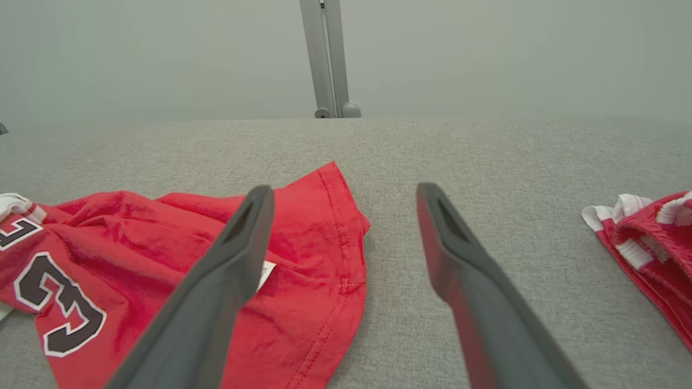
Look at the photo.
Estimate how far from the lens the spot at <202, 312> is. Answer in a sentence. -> The distance between the lens and the spot at <202, 312> is 2.7 inches.
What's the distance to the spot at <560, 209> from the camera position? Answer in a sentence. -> From the viewpoint of this photo, the spot at <560, 209> is 11.5 inches away.
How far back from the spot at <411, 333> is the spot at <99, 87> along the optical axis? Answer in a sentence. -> The depth gap between the spot at <411, 333> and the farther spot at <99, 87> is 24.1 inches.
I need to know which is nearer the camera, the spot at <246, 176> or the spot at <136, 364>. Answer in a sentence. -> Of the two, the spot at <246, 176> and the spot at <136, 364>, the one nearest the camera is the spot at <136, 364>.
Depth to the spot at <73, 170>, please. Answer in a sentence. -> Along the camera's viewing axis, the spot at <73, 170> is 16.1 inches out.
